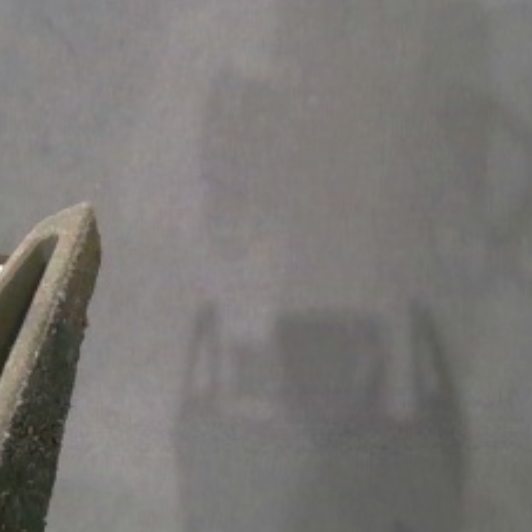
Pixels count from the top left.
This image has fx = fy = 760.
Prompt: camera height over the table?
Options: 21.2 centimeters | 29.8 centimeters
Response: 29.8 centimeters

